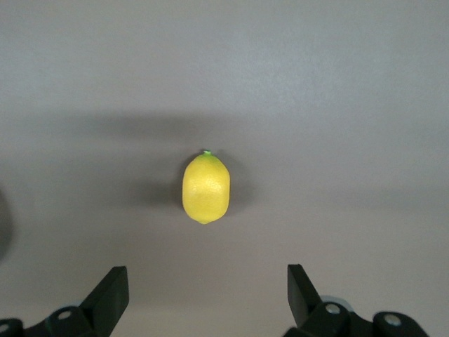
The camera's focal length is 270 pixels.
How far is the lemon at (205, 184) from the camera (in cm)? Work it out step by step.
Physical size ≈ 9.4 cm
Opposite edges: (205, 150), (205, 224)
Size in pixels = 224 - 150 = 74 px
Depth = focal length · physical size / size in pixels = 270 · 9.4 / 74 = 34.3 cm
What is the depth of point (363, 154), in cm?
36.6
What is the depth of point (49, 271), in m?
0.41
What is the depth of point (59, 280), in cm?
41.5
